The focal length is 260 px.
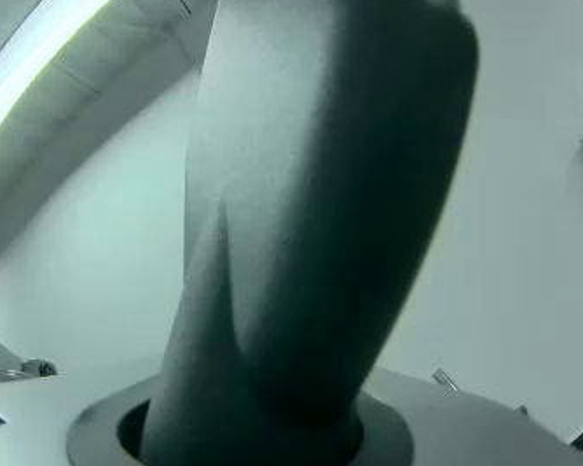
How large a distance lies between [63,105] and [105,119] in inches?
13.49

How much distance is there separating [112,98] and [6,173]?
1.043 m

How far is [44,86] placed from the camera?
0.924 m

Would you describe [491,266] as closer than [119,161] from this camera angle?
Yes

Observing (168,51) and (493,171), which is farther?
(168,51)

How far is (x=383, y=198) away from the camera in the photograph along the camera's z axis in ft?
0.128

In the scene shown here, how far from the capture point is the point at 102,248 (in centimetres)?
104.7

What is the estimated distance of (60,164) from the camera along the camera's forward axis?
1.196m

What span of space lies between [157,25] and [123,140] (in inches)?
26.44

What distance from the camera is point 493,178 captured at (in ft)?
2.503

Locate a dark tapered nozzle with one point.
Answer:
[309,159]

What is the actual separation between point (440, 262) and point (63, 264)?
1.697 metres

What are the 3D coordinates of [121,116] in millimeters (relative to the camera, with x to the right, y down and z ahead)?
(-876, -606, 1111)

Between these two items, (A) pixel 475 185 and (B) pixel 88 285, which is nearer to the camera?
(A) pixel 475 185

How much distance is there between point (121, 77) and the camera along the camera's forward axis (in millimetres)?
1149

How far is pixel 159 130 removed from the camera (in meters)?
1.040

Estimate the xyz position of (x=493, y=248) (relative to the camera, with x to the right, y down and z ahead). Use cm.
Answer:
(63.3, 5.9, 75.0)

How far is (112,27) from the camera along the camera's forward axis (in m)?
0.901
